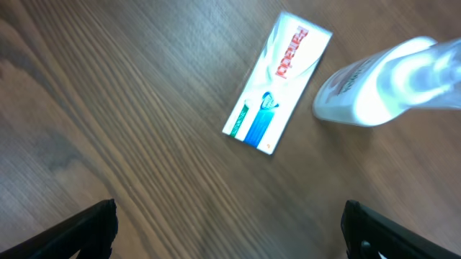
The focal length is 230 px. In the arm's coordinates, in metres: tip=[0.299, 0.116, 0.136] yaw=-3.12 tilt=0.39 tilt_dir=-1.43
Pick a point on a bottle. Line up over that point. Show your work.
Bottle: pixel (404, 79)
Where the gripper would land: (236, 151)
Offset right in the image ≈ 0.091 m
Offset up in the image ≈ 0.059 m
Image right, in the arm's axes = (cos(yaw), sin(yaw)) = (cos(-3.12), sin(-3.12)) = (-1.000, -0.022)
Image up, in the arm's axes = (-sin(yaw), cos(yaw)) = (0.022, -1.000)
Move = offset right × image right + offset up × image up = 0.091 × (-1.000, -0.022) + 0.059 × (0.022, -1.000) = (-0.090, -0.061) m
New position = tip + move = (0.299, 0.116) + (-0.090, -0.061) = (0.209, 0.055) m
Length of the move = √((-0.090)² + (-0.061)²) = 0.109 m
Already lined up (within 0.02 m)? 0.109 ≥ 0.02, so no
